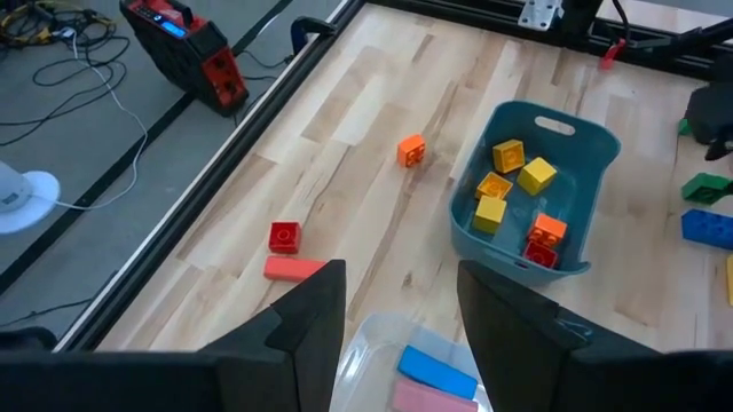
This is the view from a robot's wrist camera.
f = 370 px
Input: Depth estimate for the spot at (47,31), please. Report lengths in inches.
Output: 83.0 inches
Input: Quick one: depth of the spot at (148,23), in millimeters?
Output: 1508 millimeters
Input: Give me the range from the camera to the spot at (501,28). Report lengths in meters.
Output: 0.634 meters
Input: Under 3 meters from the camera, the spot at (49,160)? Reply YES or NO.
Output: YES
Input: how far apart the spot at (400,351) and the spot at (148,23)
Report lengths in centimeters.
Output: 172.7 centimeters
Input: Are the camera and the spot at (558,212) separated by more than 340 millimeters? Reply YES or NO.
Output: YES
